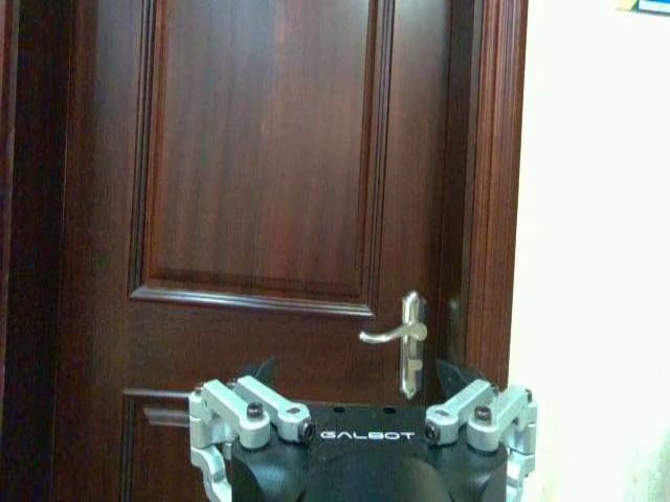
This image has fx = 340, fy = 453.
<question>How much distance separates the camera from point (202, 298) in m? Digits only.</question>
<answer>0.609</answer>
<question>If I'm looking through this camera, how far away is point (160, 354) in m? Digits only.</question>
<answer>0.607</answer>
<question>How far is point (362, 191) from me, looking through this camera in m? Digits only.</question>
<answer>0.627</answer>
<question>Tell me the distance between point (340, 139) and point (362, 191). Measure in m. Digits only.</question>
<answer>0.082</answer>
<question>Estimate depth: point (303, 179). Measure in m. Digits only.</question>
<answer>0.625</answer>
